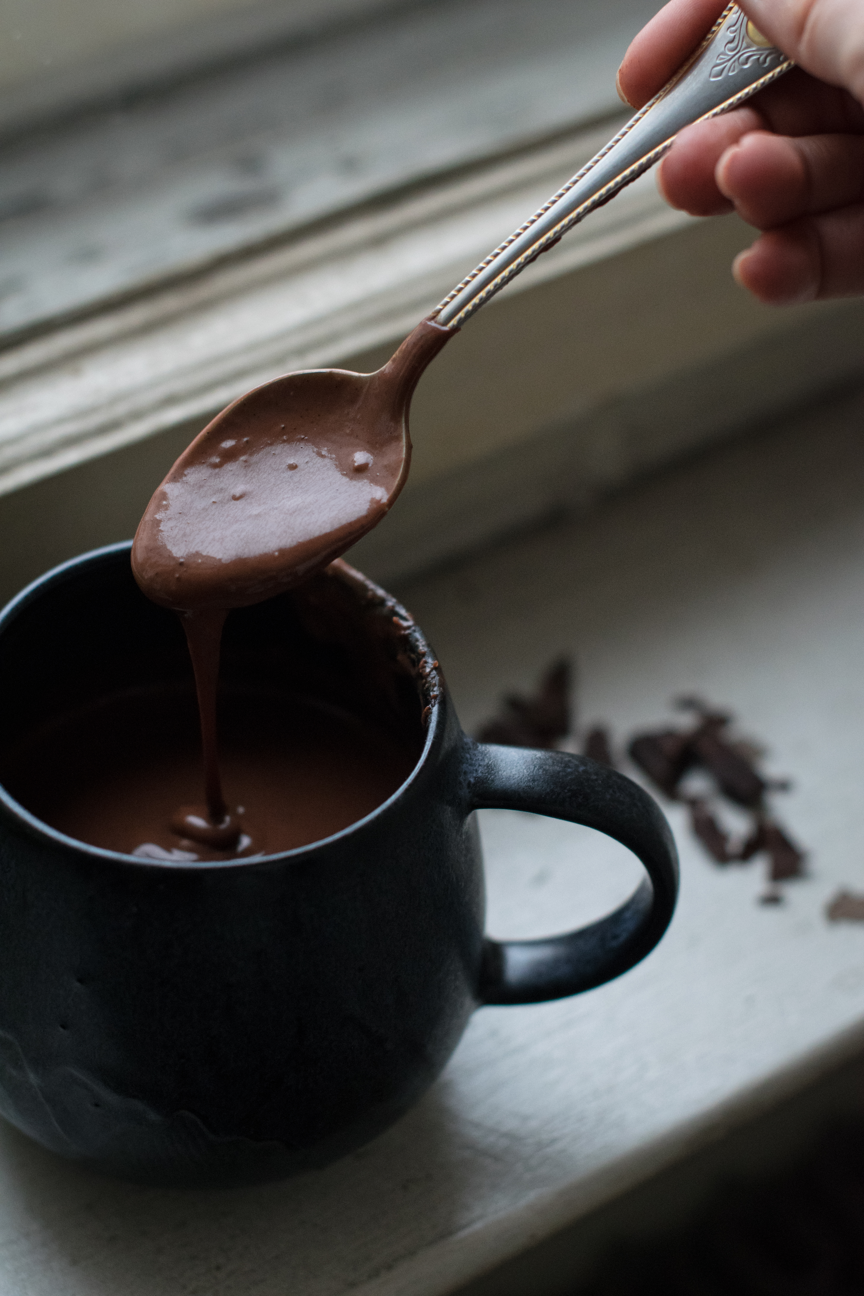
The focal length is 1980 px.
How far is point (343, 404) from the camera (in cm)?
40.7
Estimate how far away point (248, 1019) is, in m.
0.368
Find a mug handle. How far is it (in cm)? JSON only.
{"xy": [591, 810], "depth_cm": 38.3}
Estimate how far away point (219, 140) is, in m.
0.557
